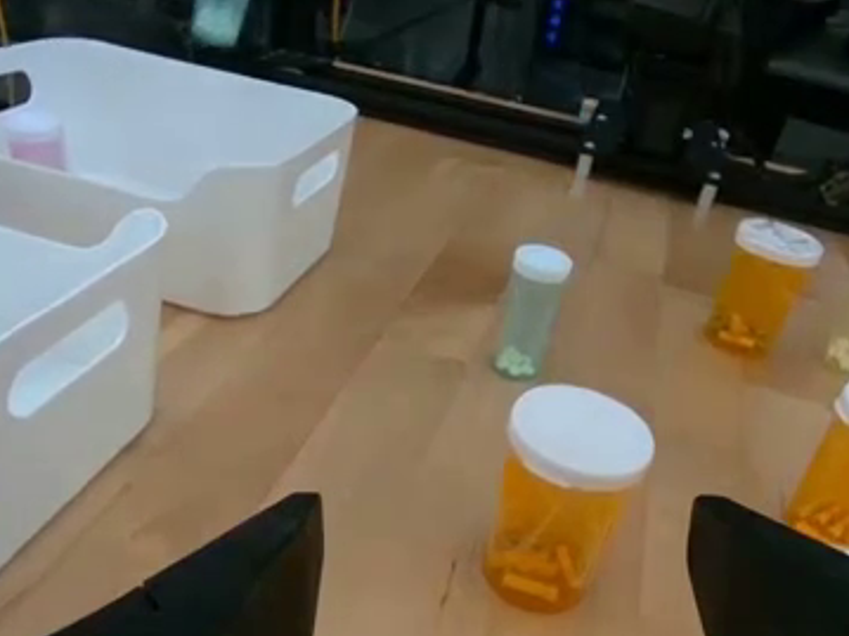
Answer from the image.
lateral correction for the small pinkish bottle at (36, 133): left
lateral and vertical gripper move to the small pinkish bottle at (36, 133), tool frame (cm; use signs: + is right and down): -21, -5
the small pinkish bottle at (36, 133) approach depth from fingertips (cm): 30
